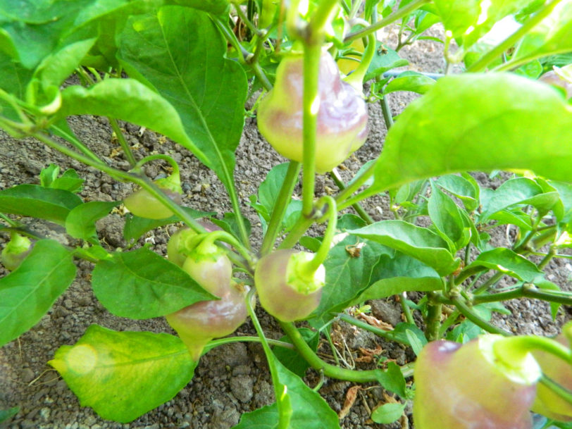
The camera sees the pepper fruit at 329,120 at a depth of 25.4 cm.
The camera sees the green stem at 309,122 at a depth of 23.9 cm.
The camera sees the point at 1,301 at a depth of 28.2 cm.
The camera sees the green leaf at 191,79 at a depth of 31.4 cm.
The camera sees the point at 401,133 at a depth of 23.5 cm.
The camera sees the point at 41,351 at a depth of 38.6 cm.
